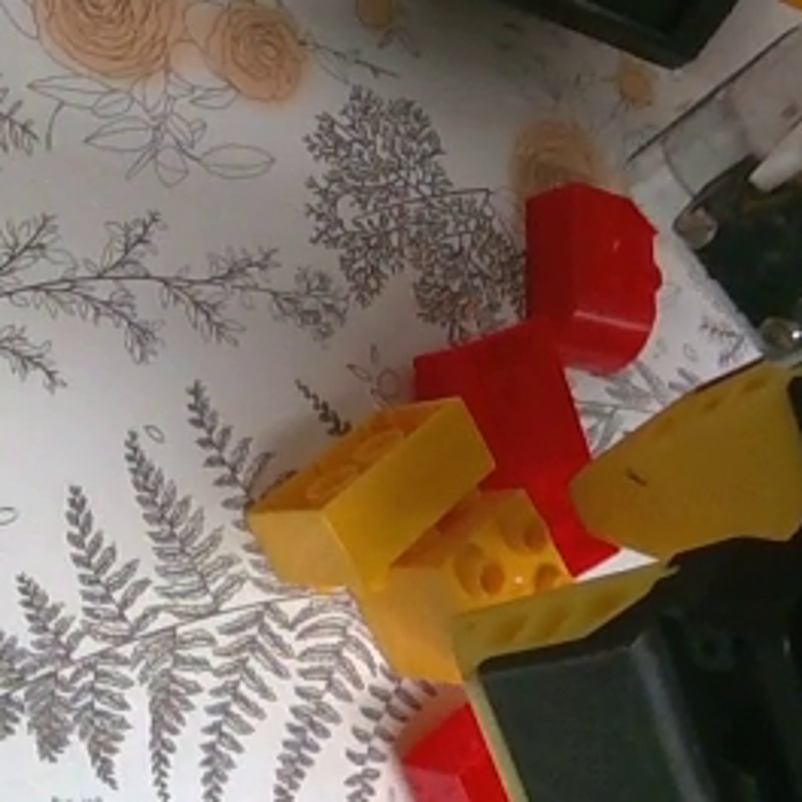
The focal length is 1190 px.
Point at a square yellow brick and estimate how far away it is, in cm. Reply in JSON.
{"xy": [329, 530], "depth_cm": 24.7}
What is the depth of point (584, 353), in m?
0.326
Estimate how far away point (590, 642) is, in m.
0.181
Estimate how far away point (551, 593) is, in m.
0.211
